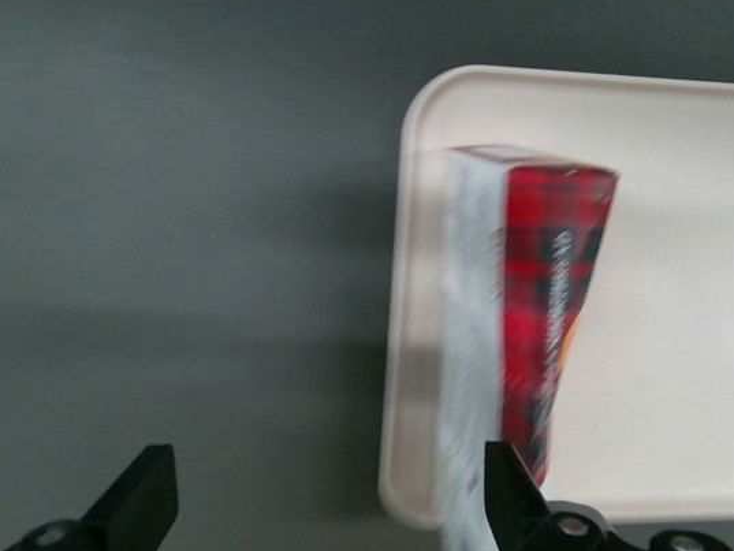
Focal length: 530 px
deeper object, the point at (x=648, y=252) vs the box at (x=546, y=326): The point at (x=648, y=252).
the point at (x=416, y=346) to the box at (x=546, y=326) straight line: 122 millimeters.
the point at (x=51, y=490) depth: 299 millimeters.
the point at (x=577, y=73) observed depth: 265 millimeters.
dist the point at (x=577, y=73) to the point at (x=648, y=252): 107 millimeters.
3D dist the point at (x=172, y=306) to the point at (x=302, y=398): 87 millimeters.
